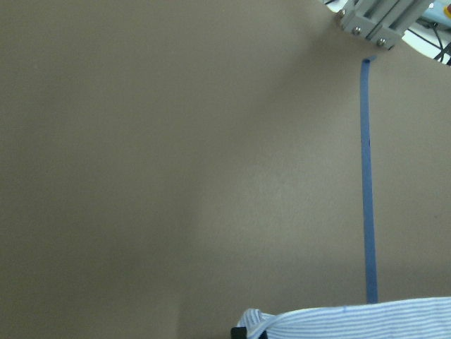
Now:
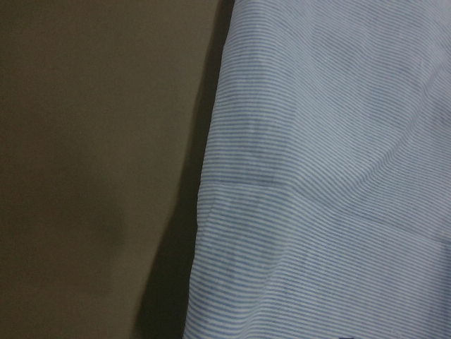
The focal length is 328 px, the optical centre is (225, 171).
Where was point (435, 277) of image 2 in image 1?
out of view
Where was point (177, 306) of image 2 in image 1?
out of view
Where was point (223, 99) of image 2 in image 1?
out of view
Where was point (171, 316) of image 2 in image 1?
out of view
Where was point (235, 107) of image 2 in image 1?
out of view
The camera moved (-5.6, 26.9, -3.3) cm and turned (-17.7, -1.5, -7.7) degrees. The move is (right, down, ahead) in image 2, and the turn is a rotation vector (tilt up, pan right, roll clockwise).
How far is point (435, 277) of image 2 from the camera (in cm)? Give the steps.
In image 1: out of view, so can't triangulate
Depth by eye ≈ 24.6 cm
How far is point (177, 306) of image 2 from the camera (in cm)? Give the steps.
In image 1: out of view, so can't triangulate
Depth by eye ≈ 19.8 cm
